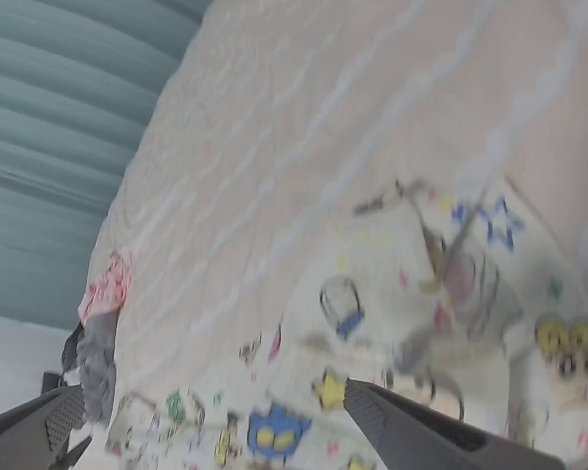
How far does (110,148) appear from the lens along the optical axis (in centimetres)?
128.4

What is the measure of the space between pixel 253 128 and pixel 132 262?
48.1 cm

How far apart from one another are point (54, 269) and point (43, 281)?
194 mm

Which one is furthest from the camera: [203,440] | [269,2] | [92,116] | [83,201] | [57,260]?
[57,260]

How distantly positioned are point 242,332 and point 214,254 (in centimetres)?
11.9

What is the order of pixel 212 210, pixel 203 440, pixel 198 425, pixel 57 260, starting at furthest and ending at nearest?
1. pixel 57 260
2. pixel 212 210
3. pixel 198 425
4. pixel 203 440

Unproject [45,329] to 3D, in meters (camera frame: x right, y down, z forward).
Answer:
(-2.294, 0.912, 1.839)

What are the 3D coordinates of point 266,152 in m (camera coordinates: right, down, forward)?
(-0.029, -0.097, 0.322)

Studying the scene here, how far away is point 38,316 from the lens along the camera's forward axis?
1747 mm

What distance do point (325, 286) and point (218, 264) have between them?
0.189 meters

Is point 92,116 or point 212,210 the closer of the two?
point 212,210

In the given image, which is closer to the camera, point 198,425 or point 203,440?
point 203,440

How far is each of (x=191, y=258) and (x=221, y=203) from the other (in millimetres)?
96

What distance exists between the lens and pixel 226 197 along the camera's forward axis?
0.360m

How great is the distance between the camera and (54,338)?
1.863 metres

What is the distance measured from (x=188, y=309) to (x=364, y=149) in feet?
0.939

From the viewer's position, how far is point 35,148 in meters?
1.052

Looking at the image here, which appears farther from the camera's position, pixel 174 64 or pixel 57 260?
pixel 57 260

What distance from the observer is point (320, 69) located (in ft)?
0.947

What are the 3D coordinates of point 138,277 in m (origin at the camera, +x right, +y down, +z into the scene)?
(-0.341, 0.095, 0.550)

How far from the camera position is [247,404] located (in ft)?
0.716

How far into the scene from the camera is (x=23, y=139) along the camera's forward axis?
0.988 metres

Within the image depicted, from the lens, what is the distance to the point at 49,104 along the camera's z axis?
97.4 centimetres
